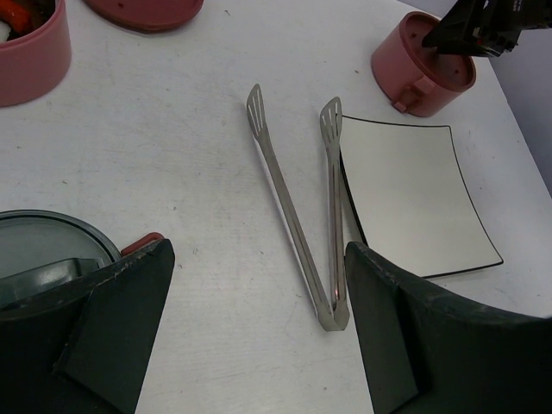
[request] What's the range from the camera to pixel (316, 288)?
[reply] That's 34 cm.
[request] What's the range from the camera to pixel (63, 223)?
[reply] That's 27 cm.
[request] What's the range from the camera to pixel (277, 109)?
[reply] That's 42 cm.
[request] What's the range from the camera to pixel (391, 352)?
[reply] That's 9 cm.
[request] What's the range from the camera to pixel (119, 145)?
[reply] That's 32 cm.
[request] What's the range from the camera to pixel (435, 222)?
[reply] That's 44 cm.
